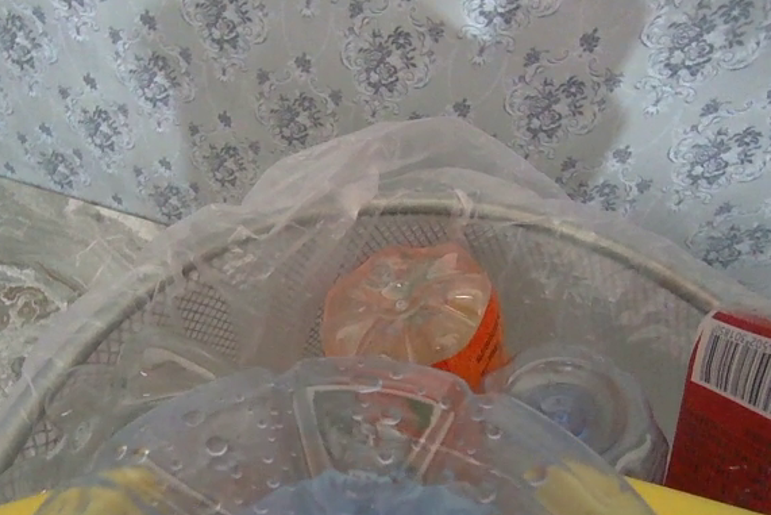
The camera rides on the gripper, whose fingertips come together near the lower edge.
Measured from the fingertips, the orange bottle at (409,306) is 9.4 centimeters away.
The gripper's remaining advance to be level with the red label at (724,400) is 4.2 centimeters.
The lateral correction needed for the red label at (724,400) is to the right.
